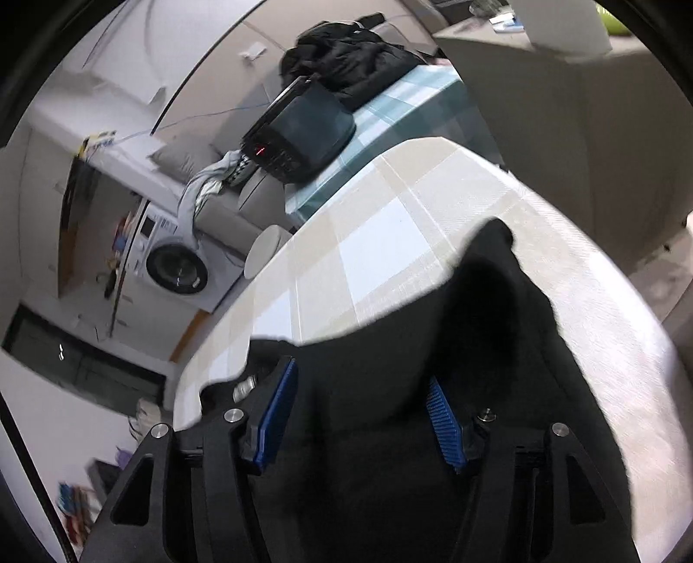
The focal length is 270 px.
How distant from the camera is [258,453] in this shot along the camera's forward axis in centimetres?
6.4

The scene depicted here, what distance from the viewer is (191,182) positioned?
52.48 inches

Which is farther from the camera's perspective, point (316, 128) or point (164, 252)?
point (164, 252)

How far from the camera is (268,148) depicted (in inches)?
24.59

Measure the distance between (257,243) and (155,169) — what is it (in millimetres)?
1183

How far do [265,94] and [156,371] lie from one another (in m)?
3.510

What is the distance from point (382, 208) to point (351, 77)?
903 millimetres

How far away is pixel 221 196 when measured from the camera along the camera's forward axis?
55.11 inches

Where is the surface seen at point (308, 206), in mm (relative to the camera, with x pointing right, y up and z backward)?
(-125, 242, -667)

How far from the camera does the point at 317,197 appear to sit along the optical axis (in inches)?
25.75

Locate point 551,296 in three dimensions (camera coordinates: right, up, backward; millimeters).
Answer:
(107, 1, -116)

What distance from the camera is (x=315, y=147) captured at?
64.9 centimetres

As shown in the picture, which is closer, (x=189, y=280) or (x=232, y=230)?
(x=232, y=230)

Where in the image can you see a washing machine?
[178,264]

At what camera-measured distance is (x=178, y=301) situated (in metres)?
2.301

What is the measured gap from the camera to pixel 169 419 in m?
1.341

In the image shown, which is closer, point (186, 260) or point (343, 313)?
point (343, 313)

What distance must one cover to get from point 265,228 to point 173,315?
1797mm
